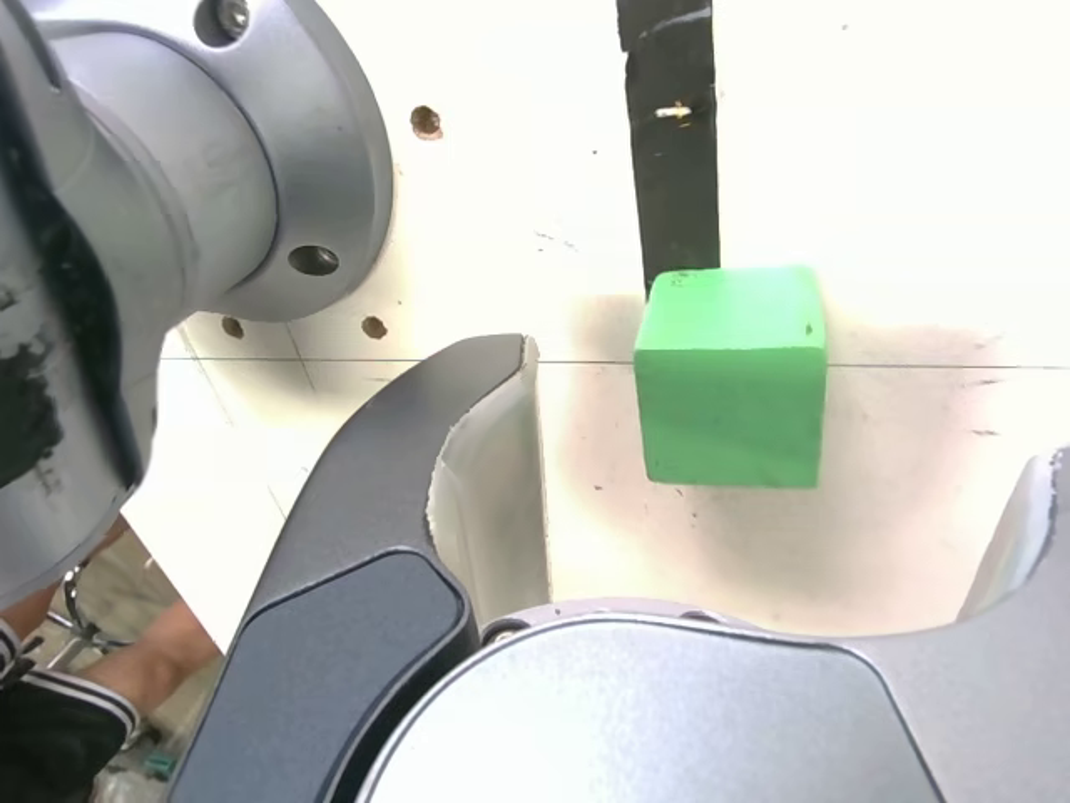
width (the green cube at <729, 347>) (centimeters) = 3.9
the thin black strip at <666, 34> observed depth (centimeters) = 14.1
